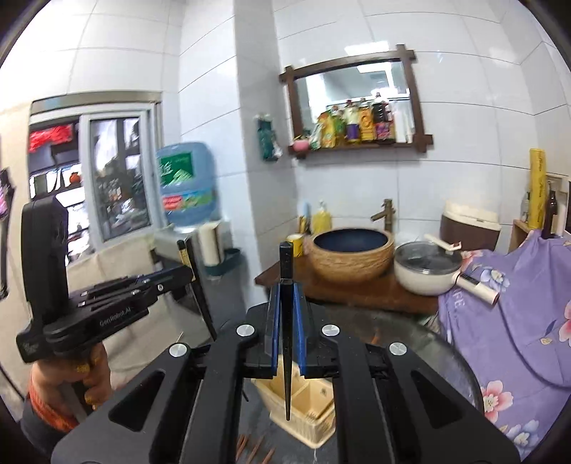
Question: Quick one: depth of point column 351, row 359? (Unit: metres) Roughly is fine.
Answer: Roughly 0.06 m.

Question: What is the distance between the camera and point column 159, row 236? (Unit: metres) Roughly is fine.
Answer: Roughly 0.96 m.

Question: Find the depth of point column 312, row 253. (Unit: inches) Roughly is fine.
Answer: Roughly 35 in.

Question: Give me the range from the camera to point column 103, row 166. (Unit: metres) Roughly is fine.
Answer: Roughly 0.83 m.

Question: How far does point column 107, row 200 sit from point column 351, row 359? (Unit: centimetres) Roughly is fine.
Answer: Roughly 127 cm.

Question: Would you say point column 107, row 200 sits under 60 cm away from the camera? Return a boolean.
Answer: False

